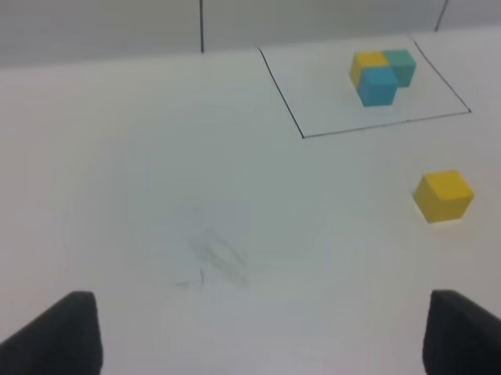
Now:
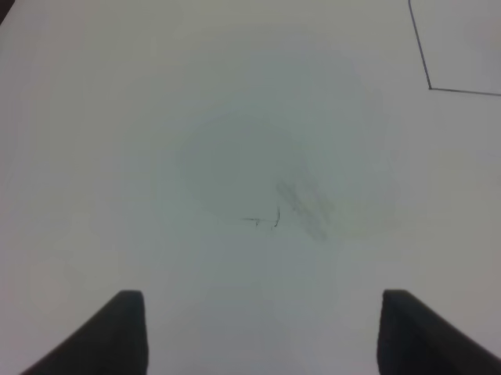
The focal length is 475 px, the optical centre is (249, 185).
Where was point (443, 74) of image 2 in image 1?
[310, 123]
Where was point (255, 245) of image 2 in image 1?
[188, 306]
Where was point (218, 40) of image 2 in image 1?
[115, 136]
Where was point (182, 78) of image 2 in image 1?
[91, 177]
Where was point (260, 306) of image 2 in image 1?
[204, 358]
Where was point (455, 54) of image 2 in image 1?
[316, 104]
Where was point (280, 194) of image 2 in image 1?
[200, 255]
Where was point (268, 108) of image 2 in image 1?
[173, 184]
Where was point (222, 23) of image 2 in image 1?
[116, 120]
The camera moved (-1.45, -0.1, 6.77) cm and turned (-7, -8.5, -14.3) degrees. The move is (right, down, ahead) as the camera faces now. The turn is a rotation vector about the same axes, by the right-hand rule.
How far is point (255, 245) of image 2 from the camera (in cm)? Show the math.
In image 1: (188, 306)
Lens distortion: small
Without the rotation = (188, 306) rotated by (7, 8.5, 14.3) degrees = (239, 236)
Parallax in x = 239 − 255 = -16 px
Pixels from centre = 239 − 249 = -10 px
Depth = (focal length × move right − pixels from centre × move ahead) ÷ parallax = (475 × (-1.45) − (-10) × 6.77) ÷ (-16) = (-688.75 − (-67.7)) ÷ (-16) = -621.05 ÷ (-16) = 38.8 cm
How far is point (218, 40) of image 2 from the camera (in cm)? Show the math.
In image 1: (115, 136)
Lens distortion: small
Without the rotation = (115, 136) rotated by (7, 8.5, 14.3) degrees = (209, 56)
Parallax in y = 56 − 40 = 16 px
Pixels from centre = 56 − 185 = -129 px
Depth = (focal length × move down − pixels from centre × move ahead) ÷ parallax = (475 × (-0.1) − (-129) × 6.77) ÷ 16 = (-47.5 − (-873.33)) ÷ 16 = 825.83 ÷ 16 = 51.6 cm
